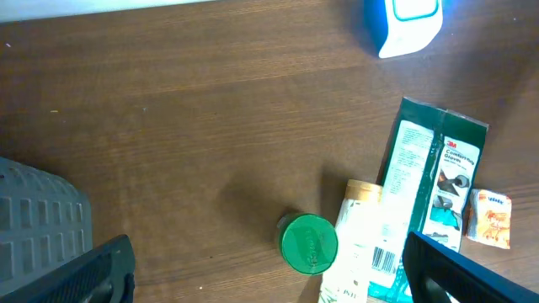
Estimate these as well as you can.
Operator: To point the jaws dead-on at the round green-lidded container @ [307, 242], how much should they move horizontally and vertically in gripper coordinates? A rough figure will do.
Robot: Move the gripper 43mm to the right and 155mm down.
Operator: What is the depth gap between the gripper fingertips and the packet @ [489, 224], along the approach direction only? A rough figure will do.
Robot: The packet @ [489, 224] is 233mm ahead.
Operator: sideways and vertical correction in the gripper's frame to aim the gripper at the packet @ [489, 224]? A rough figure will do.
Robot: In the gripper frame, pointing the fingers straight at the packet @ [489, 224] calls for a shift of 315mm to the right and 191mm down.
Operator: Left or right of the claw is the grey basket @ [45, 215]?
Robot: Left, that's it.
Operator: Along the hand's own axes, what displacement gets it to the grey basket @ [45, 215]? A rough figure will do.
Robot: The fingertips will meet the grey basket @ [45, 215] after a gripper-frame move of 212mm to the left, 95mm down and 133mm forward.
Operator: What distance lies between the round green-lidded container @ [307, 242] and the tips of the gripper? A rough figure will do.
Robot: Something like 228mm.
